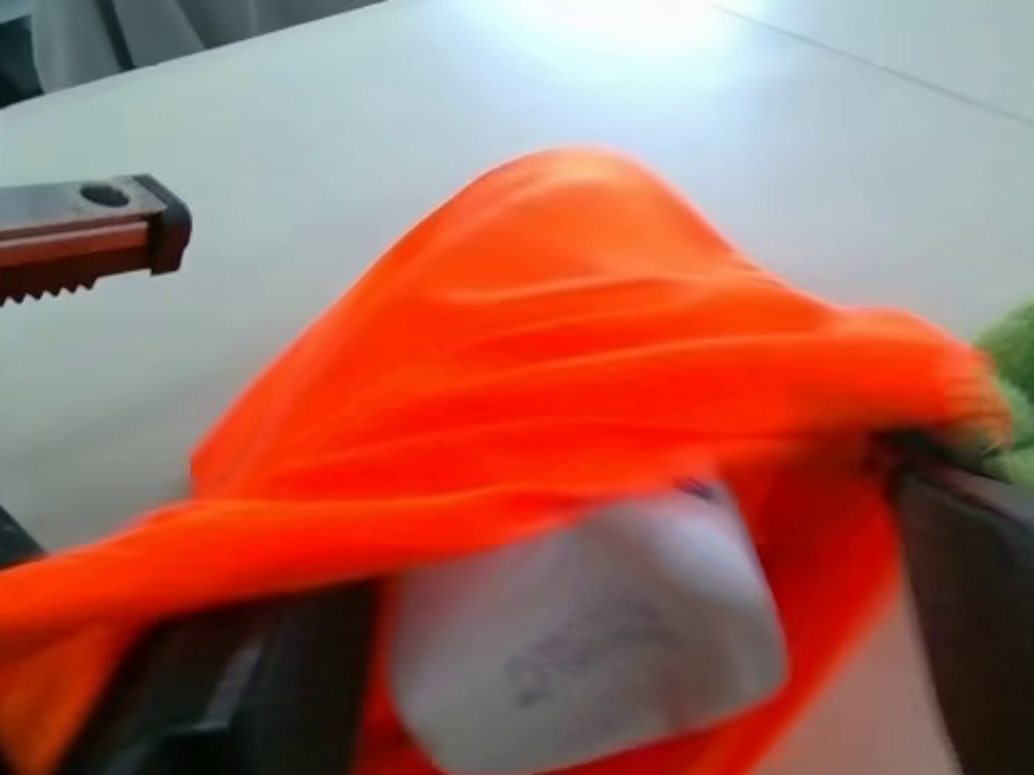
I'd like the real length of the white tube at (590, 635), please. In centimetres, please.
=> 4.1 cm
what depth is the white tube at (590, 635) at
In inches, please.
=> 3.2 in
